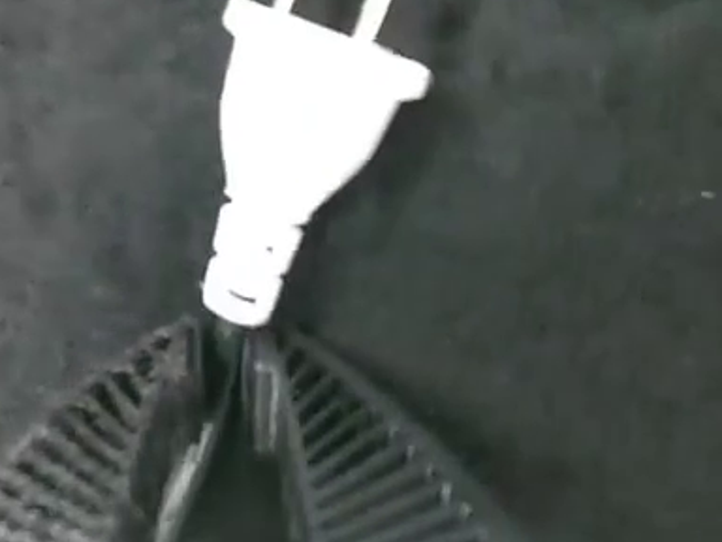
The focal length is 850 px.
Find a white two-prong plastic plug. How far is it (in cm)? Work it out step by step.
Location: (307, 119)
Edges: (220, 103), (394, 115)
Size in the image = √((394 - 220)² + (115 - 103)²) = 174 px
True size ≈ 2.1 cm
Depth = focal length × true size / size in the image = 850 × 2.1 / 174 = 10.3 cm
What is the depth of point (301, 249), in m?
0.116
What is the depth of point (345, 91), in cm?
9.7
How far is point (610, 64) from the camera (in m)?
0.103
